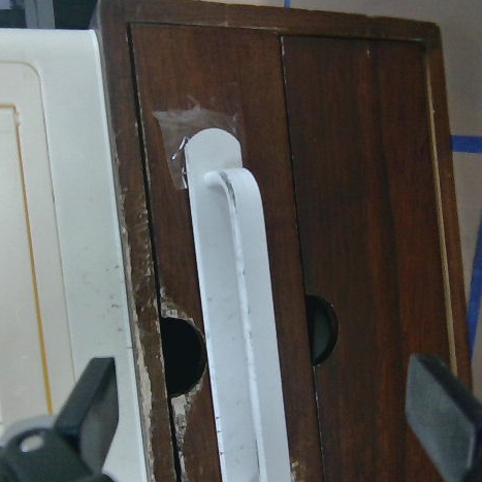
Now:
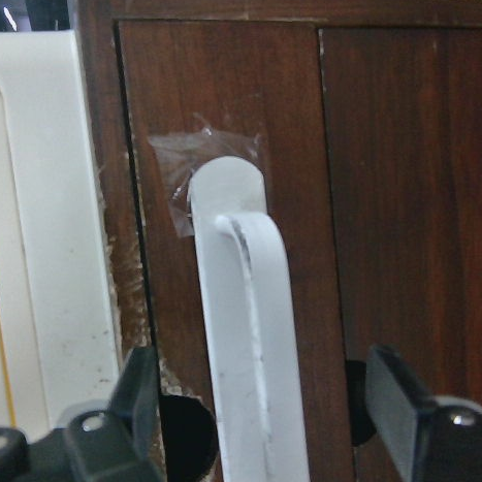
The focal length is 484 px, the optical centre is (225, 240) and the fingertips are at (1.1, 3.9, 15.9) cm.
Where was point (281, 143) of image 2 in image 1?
[253, 121]
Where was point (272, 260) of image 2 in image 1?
[252, 200]
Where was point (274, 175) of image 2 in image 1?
[248, 145]
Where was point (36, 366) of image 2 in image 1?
[61, 291]
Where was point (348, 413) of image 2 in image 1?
[307, 337]
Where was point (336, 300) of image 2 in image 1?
[297, 246]
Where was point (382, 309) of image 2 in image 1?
[332, 254]
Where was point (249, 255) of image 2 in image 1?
[234, 195]
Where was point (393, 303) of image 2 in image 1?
[341, 251]
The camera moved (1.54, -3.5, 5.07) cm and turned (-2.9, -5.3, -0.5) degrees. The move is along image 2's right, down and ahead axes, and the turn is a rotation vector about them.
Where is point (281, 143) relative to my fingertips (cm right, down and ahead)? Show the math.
Same point in image 1: (253, 121)
Lens distortion: small
Without the rotation = (253, 121) rotated by (2.9, 5.3, 0.5) degrees = (300, 94)
Disparity in y = 94 − 143 = -49 px
Pixels from centre = 94 − 240 = -146 px
Depth = (focal length × move down − pixels from centre × move ahead) / disparity = (484 × (-3.5) − (-146) × 5.07) / (-49) = (-1694 − (-740.22)) / (-49) = -953.78 / (-49) = 19.5 cm
Right of the camera = (x − centre x) × depth / focal length = (281 − 225) × 19.5 / 484 = 2.3 cm
Down from the camera = (y − centre y) × depth / focal length = (143 − 240) × 19.5 / 484 = -3.9 cm
Offset = (right, down, depth) − fingertips = (2.3, -3.9, 19.5) − (1.1, 3.9, 15.9) = (1.2, -7.8, 3.6) cm
Is that point where the fingertips would close? no
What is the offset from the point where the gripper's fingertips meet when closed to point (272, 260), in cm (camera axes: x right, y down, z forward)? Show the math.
Same point in image 1: (252, 200)
Lens distortion: small
Without the rotation = (252, 200) rotated by (2.9, 5.3, 0.5) degrees = (298, 175)
Disparity in y = 175 − 260 = -85 px
Pixels from centre = 175 − 240 = -65 px
Depth = (focal length × move down − pixels from centre × move ahead) / disparity = (484 × (-3.5) − (-65) × 5.07) / (-85) = (-1694 − (-329.55)) / (-85) = -1364.45 / (-85) = 16.1 cm
Right of the camera = (x − centre x) × depth / focal length = (272 − 225) × 16.1 / 484 = 1.6 cm
Down from the camera = (y − centre y) × depth / focal length = (260 − 240) × 16.1 / 484 = 0.7 cm
Offset = (right, down, depth) − fingertips = (1.6, 0.7, 16.1) − (1.1, 3.9, 15.9) = (0.5, -3.2, 0.2) cm
Is that point where the fingertips would close? no
